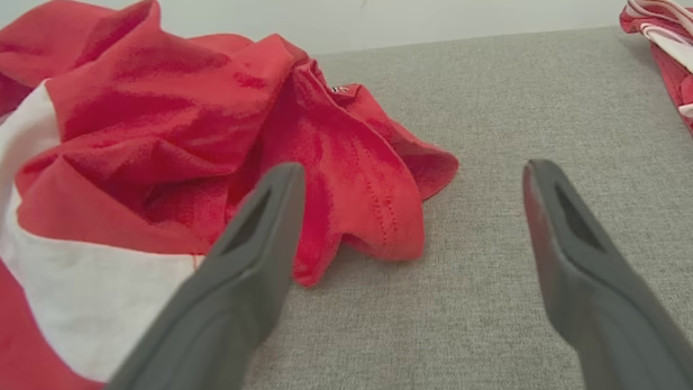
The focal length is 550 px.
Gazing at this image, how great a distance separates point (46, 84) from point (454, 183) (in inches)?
6.95

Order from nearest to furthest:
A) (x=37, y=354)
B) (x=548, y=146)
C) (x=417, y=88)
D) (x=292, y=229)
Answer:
(x=292, y=229) < (x=37, y=354) < (x=548, y=146) < (x=417, y=88)

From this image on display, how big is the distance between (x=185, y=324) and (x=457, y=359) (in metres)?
0.142

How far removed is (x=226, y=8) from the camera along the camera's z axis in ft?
2.121

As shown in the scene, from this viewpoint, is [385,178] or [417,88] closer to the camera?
[385,178]

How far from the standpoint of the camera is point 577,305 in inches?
3.19

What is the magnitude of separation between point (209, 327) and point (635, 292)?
2.36 inches

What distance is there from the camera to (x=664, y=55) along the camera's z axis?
0.329 m

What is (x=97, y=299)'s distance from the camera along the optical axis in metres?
0.183

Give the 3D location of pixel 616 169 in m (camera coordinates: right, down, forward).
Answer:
(0.133, -0.013, 0.257)

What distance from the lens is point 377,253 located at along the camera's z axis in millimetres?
225

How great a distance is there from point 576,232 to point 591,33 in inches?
15.08

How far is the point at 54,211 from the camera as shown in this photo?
186 millimetres

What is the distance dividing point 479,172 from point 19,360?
0.656 feet

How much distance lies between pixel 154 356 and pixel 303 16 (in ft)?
1.978

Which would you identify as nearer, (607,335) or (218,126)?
(607,335)

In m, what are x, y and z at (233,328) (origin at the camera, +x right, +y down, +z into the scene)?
(-0.016, 0.019, 0.084)

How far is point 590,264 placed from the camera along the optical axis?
8.3 cm

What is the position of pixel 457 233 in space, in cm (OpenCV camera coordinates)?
(5.0, 1.7, 24.7)

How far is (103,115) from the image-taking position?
8.46 inches

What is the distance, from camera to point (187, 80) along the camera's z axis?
216mm

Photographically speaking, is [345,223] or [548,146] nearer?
[345,223]

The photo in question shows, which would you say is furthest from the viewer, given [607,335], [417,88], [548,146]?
[417,88]
